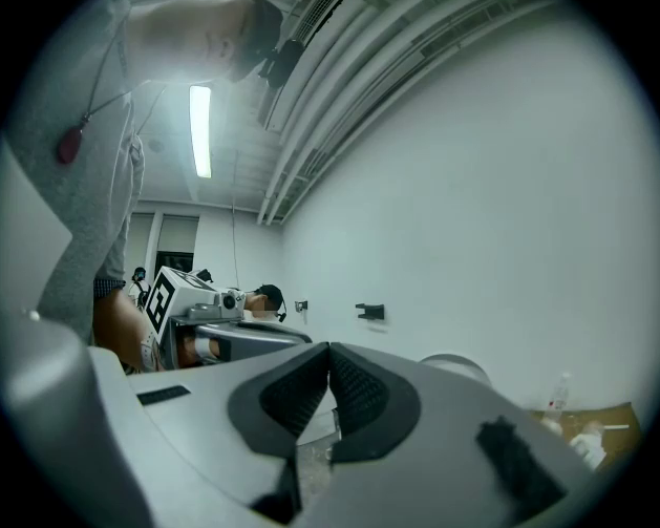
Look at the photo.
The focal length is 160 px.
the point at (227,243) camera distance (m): 2.265
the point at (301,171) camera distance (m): 1.704
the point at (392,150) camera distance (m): 0.890
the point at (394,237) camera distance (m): 0.886
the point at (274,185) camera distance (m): 1.731
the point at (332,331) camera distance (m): 1.338
